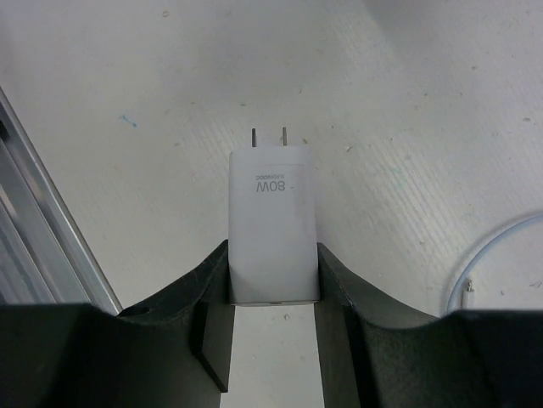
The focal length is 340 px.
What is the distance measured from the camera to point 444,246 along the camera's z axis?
0.701 feet

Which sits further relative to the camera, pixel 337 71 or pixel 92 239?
pixel 92 239

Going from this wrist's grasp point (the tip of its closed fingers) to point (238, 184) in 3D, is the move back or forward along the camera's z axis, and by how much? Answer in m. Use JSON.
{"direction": "back", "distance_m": 0.020}

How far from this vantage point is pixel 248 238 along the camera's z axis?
126 millimetres

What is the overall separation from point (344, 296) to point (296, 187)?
0.167 feet

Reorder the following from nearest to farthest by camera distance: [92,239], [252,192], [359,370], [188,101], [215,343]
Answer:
1. [359,370]
2. [215,343]
3. [252,192]
4. [188,101]
5. [92,239]

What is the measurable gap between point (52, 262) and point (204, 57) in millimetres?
200

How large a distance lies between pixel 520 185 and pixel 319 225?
12.6 centimetres

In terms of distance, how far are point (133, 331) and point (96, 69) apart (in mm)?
265

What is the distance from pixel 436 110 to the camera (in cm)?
20.7

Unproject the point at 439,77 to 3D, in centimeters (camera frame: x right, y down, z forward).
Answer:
(10.0, -8.2, 20.5)

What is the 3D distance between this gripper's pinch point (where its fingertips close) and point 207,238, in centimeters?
10.6

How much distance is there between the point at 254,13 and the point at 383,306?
21.4cm

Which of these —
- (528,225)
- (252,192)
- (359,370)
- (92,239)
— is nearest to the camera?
(359,370)

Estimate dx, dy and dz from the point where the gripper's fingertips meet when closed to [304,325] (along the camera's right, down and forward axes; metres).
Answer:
(0.020, 0.064, 0.086)

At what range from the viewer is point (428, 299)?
0.218 meters

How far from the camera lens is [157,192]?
9.73 inches

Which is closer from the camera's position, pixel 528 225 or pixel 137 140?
pixel 528 225

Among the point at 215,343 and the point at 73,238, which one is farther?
the point at 73,238

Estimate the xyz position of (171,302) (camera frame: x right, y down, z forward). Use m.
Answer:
(-0.026, 0.023, 0.082)

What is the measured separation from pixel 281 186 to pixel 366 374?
7.7 centimetres

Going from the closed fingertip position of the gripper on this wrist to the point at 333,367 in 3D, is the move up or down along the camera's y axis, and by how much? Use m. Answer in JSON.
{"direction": "down", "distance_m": 0.029}

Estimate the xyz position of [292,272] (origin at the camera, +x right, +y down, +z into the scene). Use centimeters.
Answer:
(0.5, 2.3, 12.4)

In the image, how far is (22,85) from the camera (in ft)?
0.855

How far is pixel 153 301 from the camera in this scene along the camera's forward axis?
83 millimetres

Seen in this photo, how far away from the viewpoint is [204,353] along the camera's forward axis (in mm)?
79

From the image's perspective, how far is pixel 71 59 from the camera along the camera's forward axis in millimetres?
251
